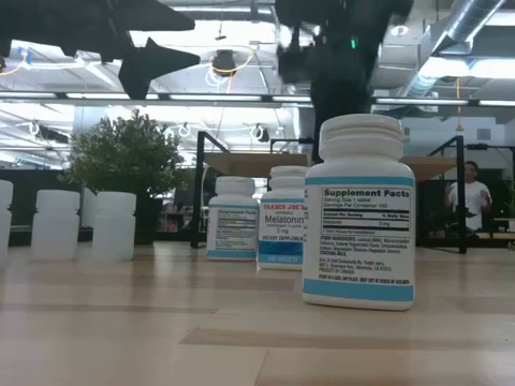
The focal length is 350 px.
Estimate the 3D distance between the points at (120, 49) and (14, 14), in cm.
9.9
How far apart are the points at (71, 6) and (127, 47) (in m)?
0.065
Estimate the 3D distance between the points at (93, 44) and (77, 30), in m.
0.018
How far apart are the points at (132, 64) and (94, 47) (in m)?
0.045
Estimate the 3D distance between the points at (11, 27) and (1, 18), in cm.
1.0
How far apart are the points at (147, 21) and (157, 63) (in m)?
0.071
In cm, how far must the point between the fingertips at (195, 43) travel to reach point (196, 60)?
2.5
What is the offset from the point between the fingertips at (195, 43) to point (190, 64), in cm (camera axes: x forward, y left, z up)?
2.1, 1.4, -1.8
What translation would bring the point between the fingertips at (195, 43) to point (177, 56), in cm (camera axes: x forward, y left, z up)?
2.0, 2.9, -0.8
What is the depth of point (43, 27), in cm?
37.2
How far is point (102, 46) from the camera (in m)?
0.390
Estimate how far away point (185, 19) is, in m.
0.388
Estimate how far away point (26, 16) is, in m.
0.365
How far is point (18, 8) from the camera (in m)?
0.362
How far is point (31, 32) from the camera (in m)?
0.376
